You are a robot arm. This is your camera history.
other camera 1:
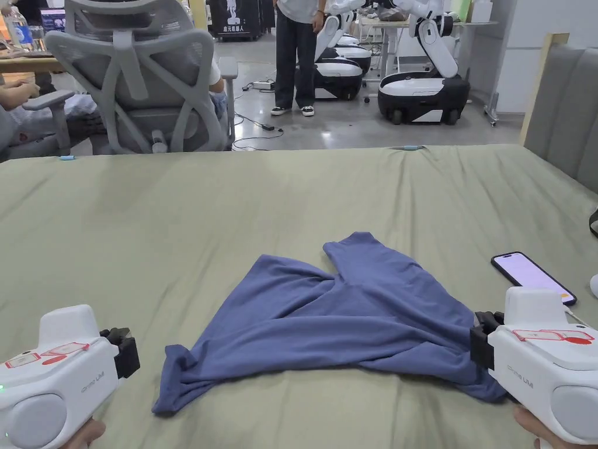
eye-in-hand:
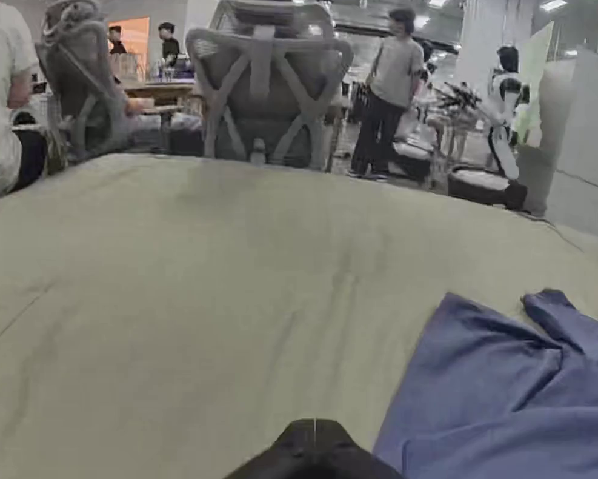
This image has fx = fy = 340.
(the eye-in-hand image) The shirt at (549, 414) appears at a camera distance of 0.22 m.
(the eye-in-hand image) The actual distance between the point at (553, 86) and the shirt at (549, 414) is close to 3.79 m.
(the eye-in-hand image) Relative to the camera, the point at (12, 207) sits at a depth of 0.63 m.
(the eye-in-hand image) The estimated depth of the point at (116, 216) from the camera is 0.61 m.
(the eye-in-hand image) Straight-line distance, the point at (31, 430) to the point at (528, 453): 0.40 m.
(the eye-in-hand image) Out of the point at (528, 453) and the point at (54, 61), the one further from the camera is the point at (54, 61).
